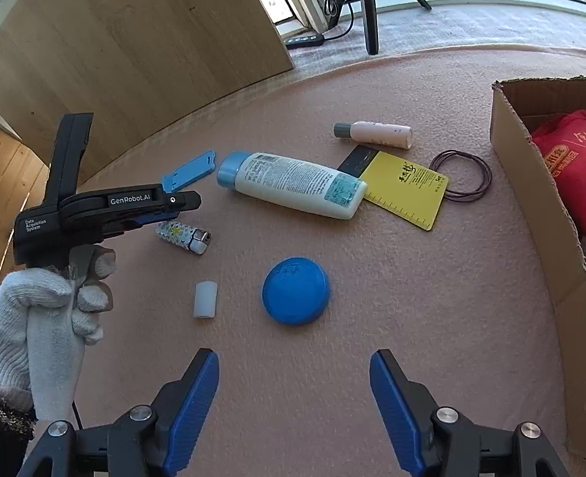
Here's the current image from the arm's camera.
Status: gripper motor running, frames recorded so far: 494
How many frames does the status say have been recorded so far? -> The status says 494 frames have been recorded so far.
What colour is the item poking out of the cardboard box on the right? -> It is red.
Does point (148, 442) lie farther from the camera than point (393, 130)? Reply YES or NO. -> NO
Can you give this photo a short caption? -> A gloved hand holds a black gripper device over a table scattered with small everyday items.
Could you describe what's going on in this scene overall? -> Several small objects, including a bottle, a round disc and a card, are spread over a pinkish-brown tabletop. A gloved hand holds a black device on the left, and an open cardboard box sits on the right. Two dark gripper fingers with blue inner faces reach in from the bottom edge.
